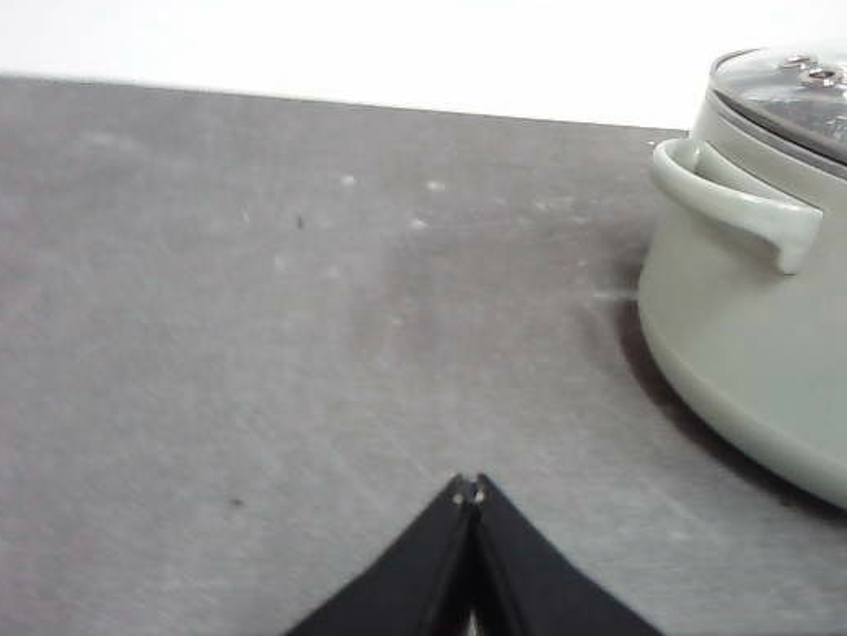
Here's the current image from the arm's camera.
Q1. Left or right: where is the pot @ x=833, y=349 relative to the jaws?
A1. Right

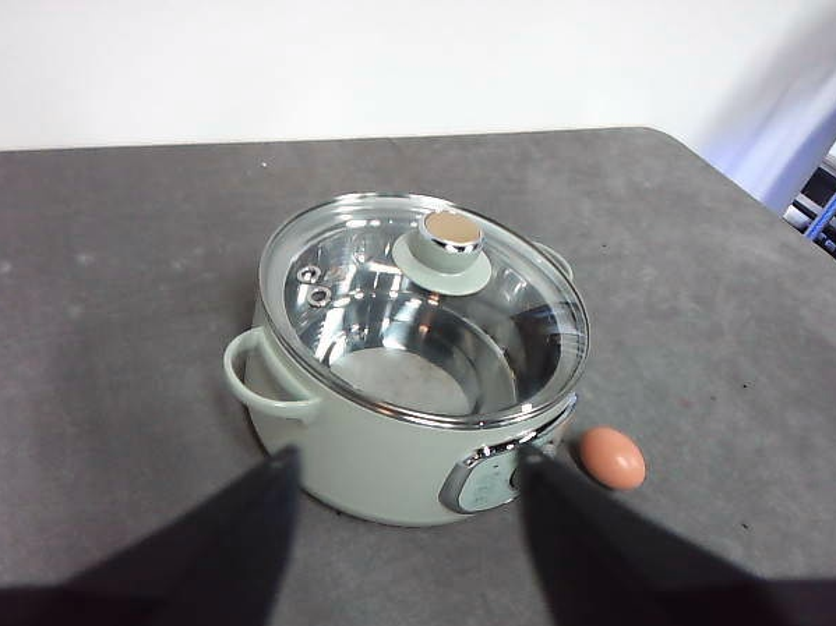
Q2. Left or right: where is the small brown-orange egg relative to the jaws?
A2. Right

